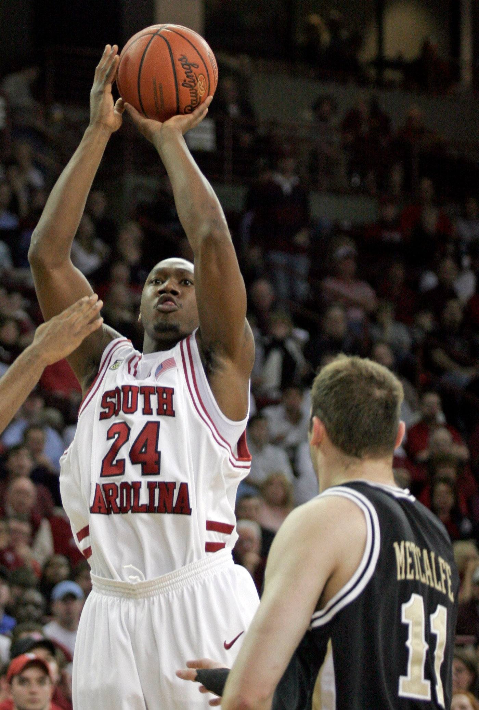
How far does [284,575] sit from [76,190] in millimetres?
3179

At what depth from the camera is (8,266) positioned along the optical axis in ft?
70.1

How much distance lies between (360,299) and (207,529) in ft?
59.2

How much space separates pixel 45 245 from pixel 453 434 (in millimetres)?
13481

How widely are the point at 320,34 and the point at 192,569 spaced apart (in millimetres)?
29603

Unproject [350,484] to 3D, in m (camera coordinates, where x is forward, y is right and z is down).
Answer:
(5.06, 0.28, 0.33)

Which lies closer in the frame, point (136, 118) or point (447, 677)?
point (447, 677)

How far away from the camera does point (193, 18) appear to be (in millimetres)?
29062

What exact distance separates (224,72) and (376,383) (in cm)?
2629

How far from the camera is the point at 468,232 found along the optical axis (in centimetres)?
2948

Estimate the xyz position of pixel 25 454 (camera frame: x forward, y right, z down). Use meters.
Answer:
(15.35, -1.64, 0.76)

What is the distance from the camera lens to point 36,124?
26719mm

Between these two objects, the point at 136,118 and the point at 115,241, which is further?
the point at 115,241

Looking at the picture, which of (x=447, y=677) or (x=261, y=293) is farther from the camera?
(x=261, y=293)

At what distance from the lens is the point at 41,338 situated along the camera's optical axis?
6898mm

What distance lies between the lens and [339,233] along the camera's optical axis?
94.3 ft

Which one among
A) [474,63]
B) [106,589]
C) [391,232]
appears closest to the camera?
[106,589]

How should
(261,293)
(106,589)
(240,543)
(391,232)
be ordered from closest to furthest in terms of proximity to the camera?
(106,589), (240,543), (261,293), (391,232)

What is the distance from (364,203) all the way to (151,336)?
2422cm

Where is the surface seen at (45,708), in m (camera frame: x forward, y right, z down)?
(10.95, -1.06, 1.93)

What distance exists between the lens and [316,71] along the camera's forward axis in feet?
113

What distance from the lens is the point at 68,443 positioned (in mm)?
17016

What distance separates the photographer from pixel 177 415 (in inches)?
279
